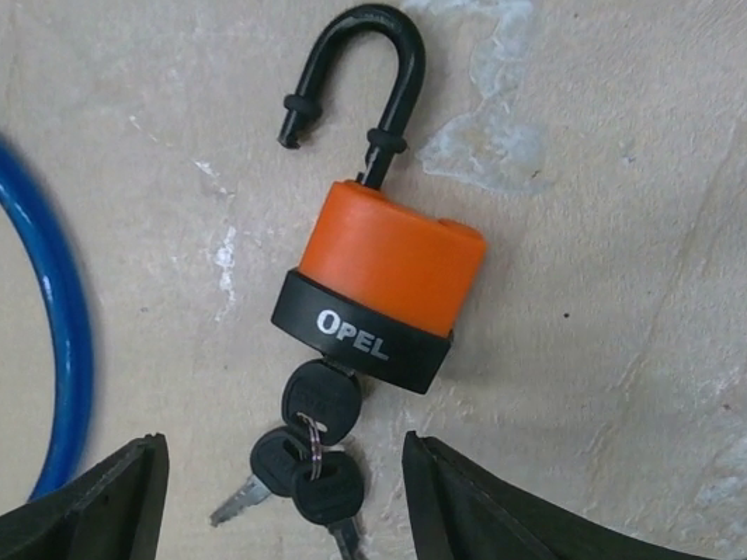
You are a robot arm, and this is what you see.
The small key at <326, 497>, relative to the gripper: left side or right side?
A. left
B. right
B
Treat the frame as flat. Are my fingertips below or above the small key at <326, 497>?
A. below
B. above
B
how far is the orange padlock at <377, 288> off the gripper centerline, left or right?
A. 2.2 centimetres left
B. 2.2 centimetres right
B
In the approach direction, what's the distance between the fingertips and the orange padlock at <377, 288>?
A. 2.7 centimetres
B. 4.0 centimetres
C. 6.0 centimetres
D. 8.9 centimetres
A
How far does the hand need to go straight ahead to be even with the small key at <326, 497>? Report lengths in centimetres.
0.9 centimetres.
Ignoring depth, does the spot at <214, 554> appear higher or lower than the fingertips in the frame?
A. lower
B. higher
A
